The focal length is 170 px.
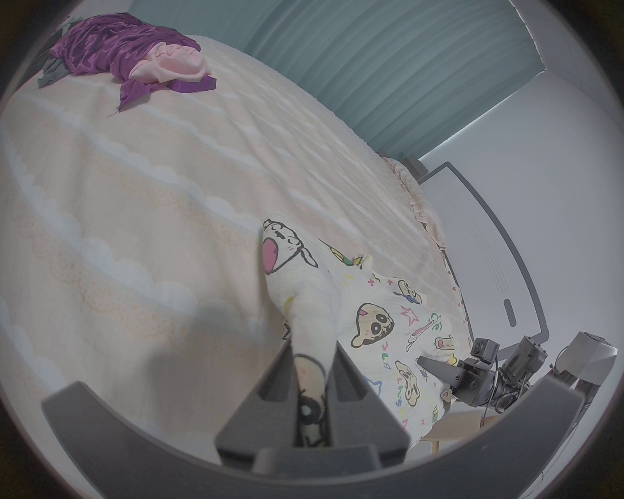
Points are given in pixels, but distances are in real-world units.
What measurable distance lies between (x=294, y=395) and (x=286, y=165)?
23.6 centimetres

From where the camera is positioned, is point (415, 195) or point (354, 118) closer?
point (415, 195)

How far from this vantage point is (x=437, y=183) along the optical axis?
114.8 centimetres

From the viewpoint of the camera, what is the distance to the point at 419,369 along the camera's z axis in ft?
0.52

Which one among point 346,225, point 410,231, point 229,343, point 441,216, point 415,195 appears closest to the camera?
point 229,343

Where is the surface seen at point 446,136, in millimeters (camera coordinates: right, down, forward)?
(1317, -1105, 1162)

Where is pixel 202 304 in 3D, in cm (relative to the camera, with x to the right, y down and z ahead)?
(-6.3, 3.2, 8.6)

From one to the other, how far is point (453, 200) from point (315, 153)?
1.29 meters

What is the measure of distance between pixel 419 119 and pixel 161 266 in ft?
6.21

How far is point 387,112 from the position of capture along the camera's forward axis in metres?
1.11

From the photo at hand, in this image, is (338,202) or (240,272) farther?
(338,202)

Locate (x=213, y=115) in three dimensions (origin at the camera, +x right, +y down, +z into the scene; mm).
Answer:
(-130, -179, 168)

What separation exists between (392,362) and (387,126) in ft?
5.69

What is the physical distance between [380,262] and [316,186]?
0.15 meters

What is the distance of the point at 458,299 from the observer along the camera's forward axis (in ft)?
2.48

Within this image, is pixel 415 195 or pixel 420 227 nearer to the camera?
pixel 420 227

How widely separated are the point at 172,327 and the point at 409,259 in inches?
17.38

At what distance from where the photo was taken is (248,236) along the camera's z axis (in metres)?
0.13

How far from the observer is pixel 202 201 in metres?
0.11

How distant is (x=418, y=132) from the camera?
4.005 feet

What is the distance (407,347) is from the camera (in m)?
0.16

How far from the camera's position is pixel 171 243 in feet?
0.29

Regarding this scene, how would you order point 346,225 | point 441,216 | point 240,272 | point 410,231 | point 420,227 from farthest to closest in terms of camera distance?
point 441,216 > point 420,227 > point 410,231 > point 346,225 > point 240,272
